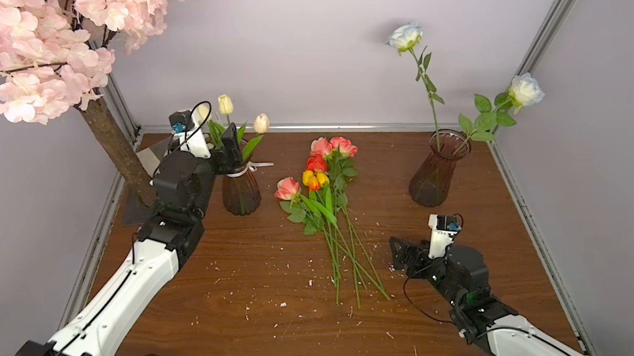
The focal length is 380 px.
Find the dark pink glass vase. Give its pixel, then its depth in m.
(429, 186), 1.007 m
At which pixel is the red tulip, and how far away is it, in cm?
(317, 163), 107.8 cm
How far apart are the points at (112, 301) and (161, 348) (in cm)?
44.1
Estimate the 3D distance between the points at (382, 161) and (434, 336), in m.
0.509
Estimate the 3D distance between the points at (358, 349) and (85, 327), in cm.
57.6
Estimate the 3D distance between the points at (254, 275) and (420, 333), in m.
0.397
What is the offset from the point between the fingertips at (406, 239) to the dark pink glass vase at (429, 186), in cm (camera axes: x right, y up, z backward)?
10.1, 11.3, -13.5
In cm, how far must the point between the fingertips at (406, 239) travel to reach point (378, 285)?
12.8
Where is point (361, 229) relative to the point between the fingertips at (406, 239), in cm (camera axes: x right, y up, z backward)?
-8.0, 0.2, -12.5
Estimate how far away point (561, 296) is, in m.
0.923
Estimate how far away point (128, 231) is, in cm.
101.4
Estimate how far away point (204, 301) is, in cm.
88.5
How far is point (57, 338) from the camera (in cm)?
42.7
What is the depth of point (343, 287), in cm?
89.4
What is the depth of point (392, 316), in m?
0.858
